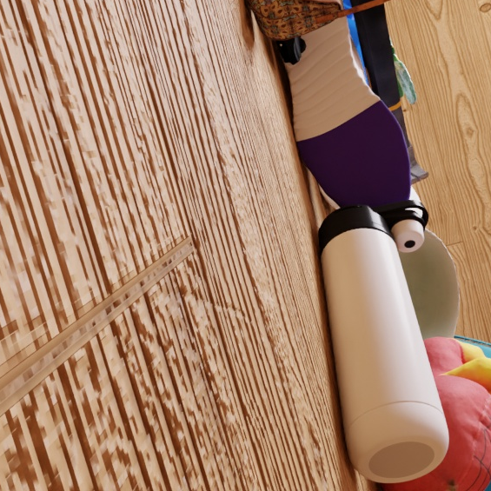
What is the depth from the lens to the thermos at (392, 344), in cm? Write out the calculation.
Opposite edges: (351, 207), (406, 481)
Actual size parallel to the image plane ≈ 21.3 cm
Apparent size = √((406 - 351)² + (481 - 207)²) = 279 px
Focal length ≈ 800 px
Distance = focal length × actual size / apparent size = 800 × 21.3 / 279 = 61.1 cm
